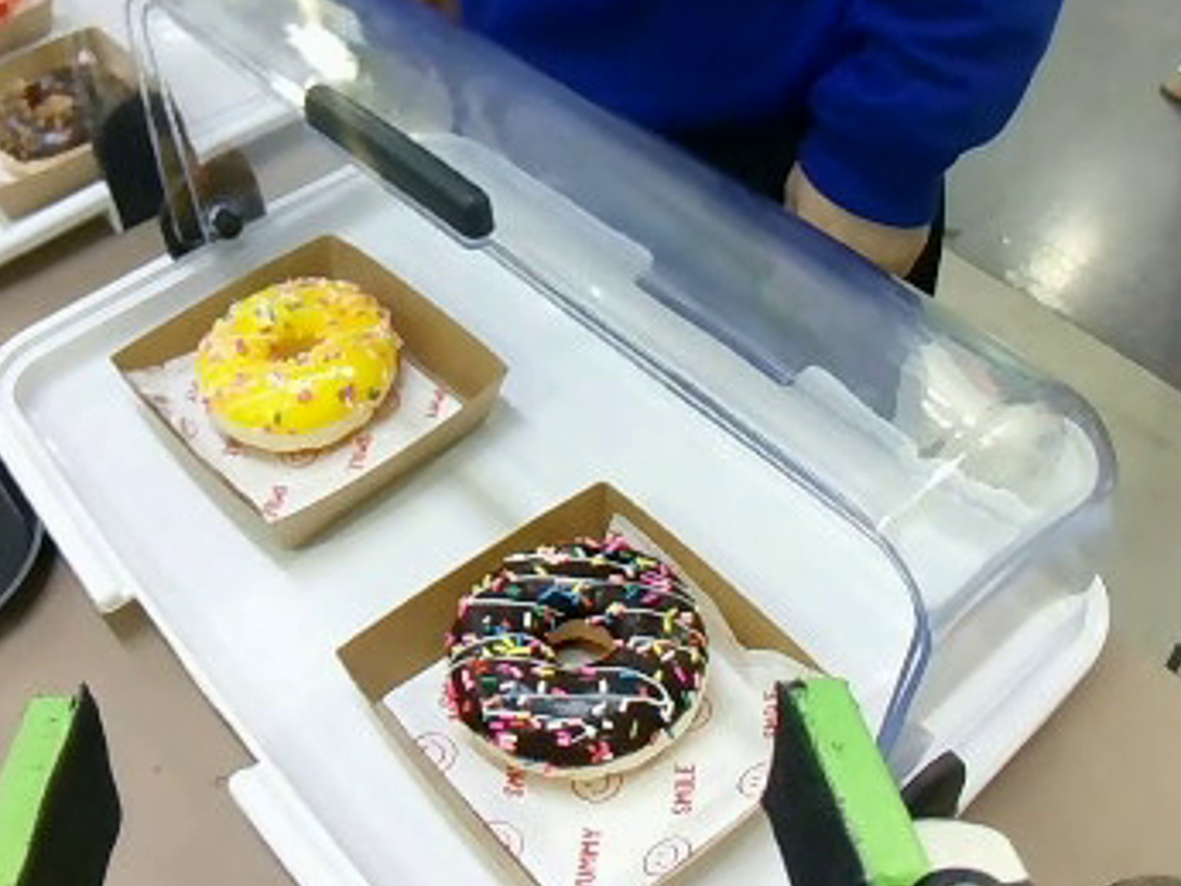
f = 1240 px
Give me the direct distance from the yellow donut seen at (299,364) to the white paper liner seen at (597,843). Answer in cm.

Around 25.1 centimeters.

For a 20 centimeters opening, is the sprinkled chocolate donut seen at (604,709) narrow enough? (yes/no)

Yes.

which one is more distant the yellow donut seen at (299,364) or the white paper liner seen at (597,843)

The yellow donut.

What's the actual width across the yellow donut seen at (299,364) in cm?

Around 9.2 centimeters.

